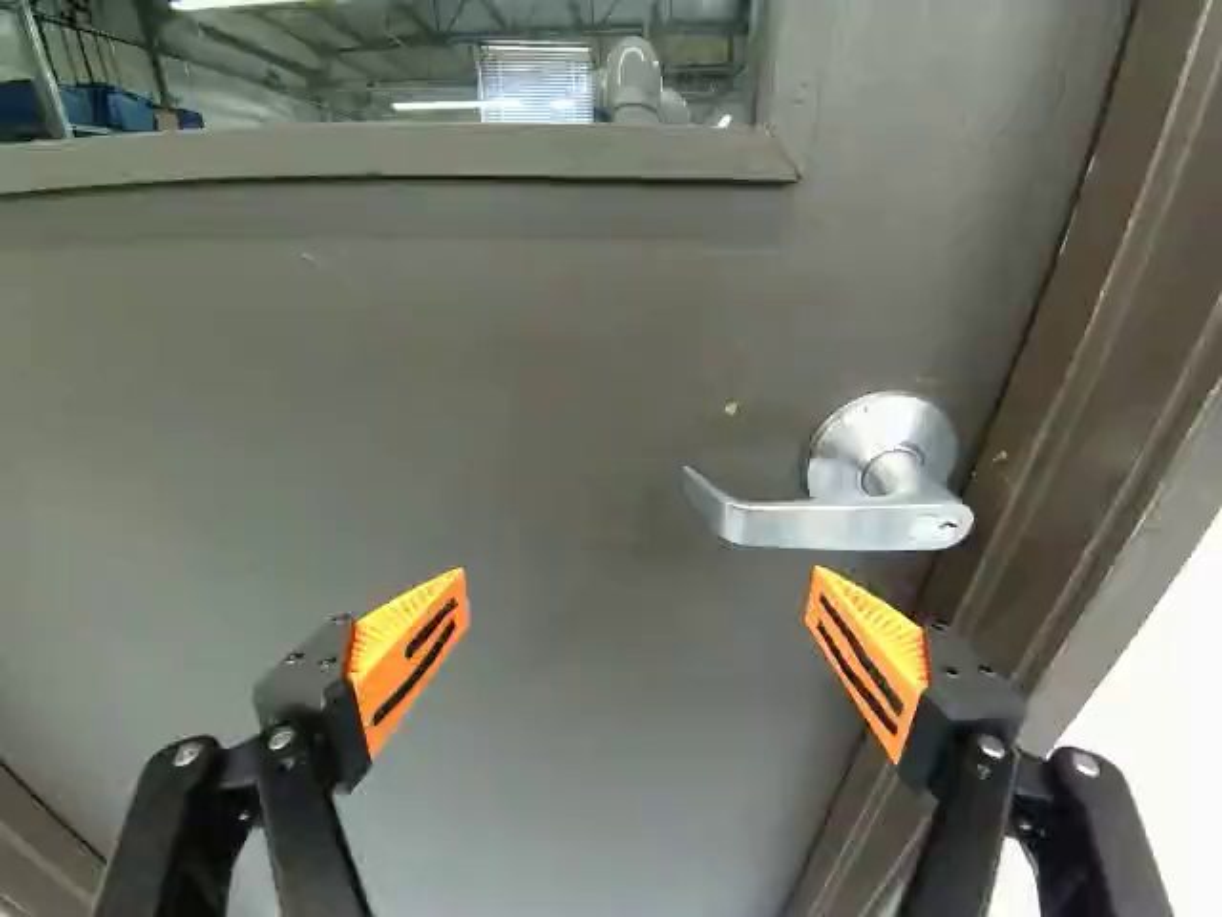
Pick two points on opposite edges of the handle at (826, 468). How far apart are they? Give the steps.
Physical size ~ 7.3 cm
Opposite edges: (825, 423), (830, 549)
Apparent size = sqrt((830 - 825)**2 + (549 - 423)**2) = 126 px
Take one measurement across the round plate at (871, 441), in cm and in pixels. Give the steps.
Physical size ~ 8.4 cm
Opposite edges: (808, 449), (954, 432)
Apparent size = sqrt((954 - 808)**2 + (449 - 432)**2) = 147 px
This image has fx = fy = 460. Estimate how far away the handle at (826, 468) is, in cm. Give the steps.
Distance = focal length * physical size / apparent size = 460 * 7.3 / 126 = 26.7 cm
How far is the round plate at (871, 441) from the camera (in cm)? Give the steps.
Distance = focal length * physical size / apparent size = 460 * 8.4 / 147 = 26.3 cm
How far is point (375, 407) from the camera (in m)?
0.272
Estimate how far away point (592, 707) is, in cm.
36.9
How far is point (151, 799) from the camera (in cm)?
9.0
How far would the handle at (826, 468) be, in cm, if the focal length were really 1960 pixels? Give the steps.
Distance = focal length * physical size / apparent size = 1960 * 7.3 / 126 = 113.6 cm
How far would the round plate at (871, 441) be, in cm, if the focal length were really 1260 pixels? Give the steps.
Distance = focal length * physical size / apparent size = 1260 * 8.4 / 147 = 72.0 cm
